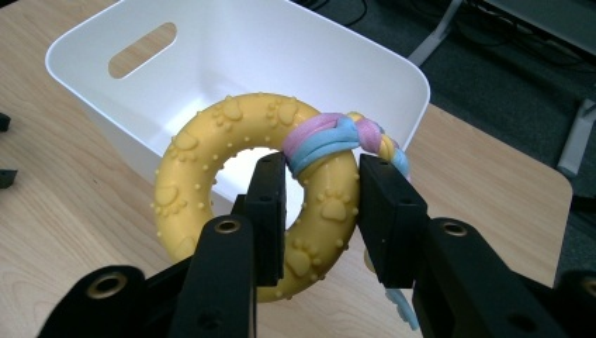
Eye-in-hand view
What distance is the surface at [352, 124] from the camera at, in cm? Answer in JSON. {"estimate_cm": 10.1}
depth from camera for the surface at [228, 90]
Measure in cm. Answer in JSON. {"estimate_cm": 39.5}
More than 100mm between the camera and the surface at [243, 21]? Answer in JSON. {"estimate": true}
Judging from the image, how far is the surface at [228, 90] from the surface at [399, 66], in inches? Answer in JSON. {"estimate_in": 8.9}
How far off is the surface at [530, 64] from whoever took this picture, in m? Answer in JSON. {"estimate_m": 1.513}
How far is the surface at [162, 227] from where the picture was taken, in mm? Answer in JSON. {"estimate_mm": 99}
